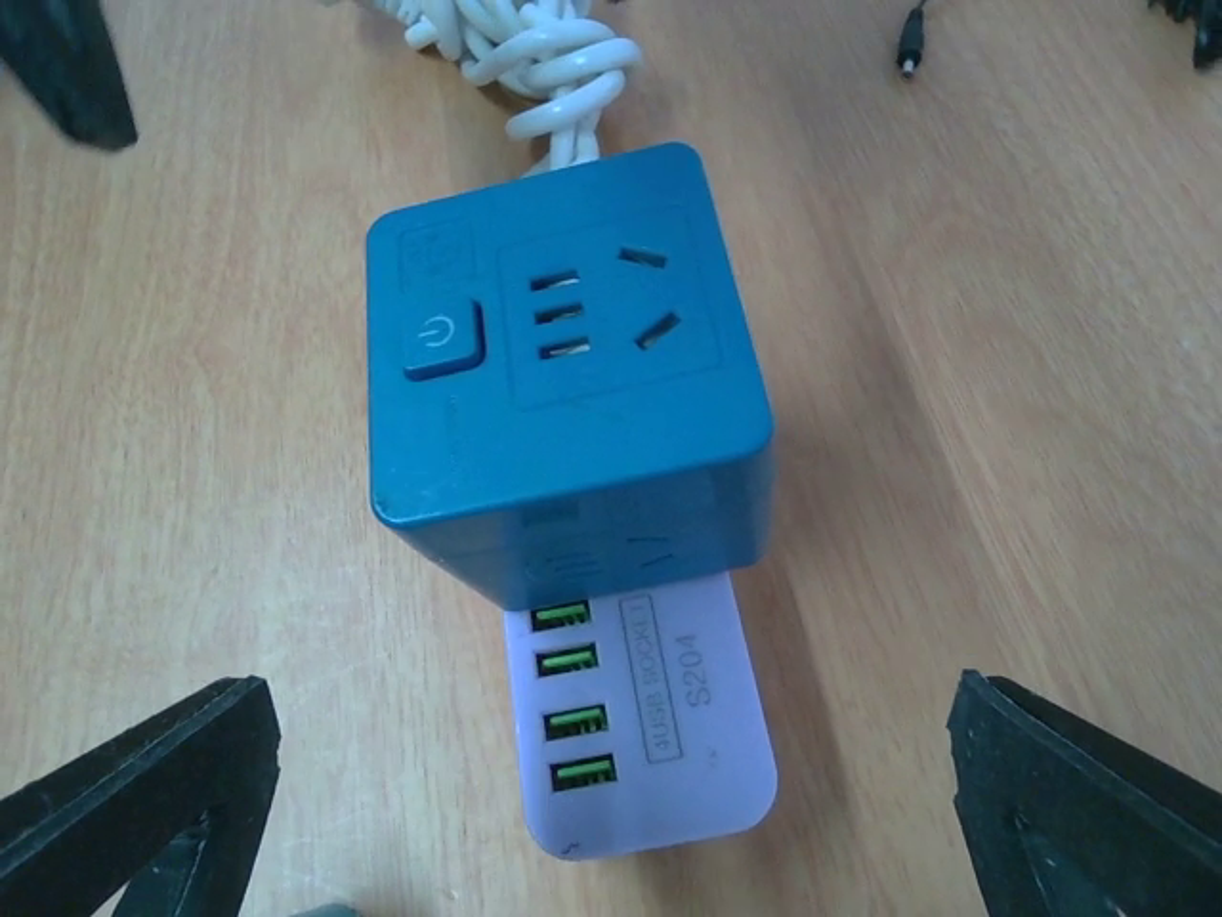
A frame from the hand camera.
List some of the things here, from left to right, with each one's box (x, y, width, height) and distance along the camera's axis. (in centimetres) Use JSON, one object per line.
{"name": "white coiled cable", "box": [365, 0, 277, 174], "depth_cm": 22.7}
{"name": "blue cube power strip", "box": [369, 143, 404, 466], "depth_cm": 11.0}

